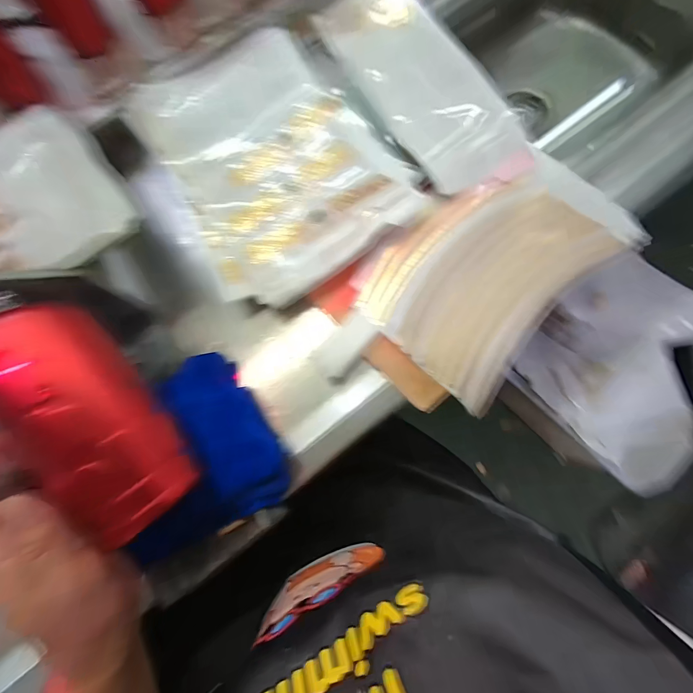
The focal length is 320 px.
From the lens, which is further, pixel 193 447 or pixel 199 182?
pixel 199 182

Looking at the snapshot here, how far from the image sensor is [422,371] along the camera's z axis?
0.30 meters

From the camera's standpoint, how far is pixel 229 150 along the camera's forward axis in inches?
14.60

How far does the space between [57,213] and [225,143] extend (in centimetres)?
19.4

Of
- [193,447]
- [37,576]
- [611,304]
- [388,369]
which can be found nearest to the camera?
[37,576]

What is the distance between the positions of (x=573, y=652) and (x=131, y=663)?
263 millimetres

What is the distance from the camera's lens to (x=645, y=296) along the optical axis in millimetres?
705

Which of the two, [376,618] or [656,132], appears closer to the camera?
[376,618]

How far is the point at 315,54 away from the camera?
1.319 ft

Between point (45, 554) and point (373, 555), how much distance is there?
214 mm

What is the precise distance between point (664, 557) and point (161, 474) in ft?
4.19

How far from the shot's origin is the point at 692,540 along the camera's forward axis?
0.81 meters

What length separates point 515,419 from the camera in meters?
0.94

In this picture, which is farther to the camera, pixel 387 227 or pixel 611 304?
pixel 611 304

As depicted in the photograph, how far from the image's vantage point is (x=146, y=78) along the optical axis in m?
0.39

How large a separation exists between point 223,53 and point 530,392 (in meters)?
0.77

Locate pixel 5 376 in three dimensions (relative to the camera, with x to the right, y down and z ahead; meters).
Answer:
(-0.199, 0.018, 0.184)

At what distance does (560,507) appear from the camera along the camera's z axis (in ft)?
2.83

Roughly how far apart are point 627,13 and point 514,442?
91.6 cm

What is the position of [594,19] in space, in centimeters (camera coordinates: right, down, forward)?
(40.0, -52.6, 50.8)

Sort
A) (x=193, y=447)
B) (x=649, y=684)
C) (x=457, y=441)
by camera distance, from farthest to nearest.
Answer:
(x=457, y=441)
(x=193, y=447)
(x=649, y=684)

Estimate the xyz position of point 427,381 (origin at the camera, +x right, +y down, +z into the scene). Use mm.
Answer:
(75, 33, 294)

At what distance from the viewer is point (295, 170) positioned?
1.201ft
